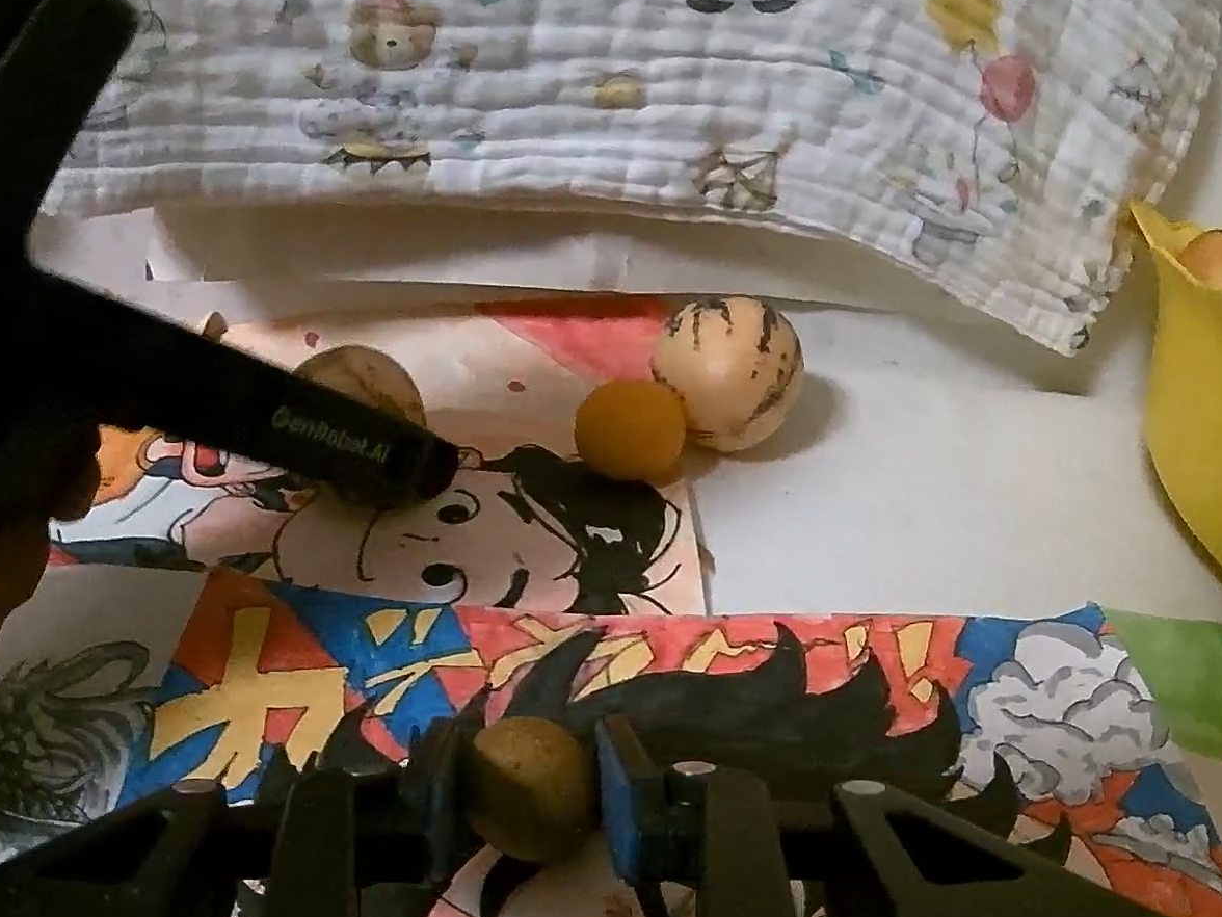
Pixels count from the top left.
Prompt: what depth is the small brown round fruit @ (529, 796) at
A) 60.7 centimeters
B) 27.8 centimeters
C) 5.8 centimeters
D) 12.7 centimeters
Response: D

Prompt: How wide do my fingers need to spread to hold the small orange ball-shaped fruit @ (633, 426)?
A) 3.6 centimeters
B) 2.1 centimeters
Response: A

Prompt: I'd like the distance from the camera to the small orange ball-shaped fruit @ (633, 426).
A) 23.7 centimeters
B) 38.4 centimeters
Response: A

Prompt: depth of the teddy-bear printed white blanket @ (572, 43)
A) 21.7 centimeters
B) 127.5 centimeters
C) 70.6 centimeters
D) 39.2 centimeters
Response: A

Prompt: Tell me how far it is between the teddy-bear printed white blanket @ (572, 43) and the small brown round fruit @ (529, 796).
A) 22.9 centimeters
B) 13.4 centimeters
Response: A

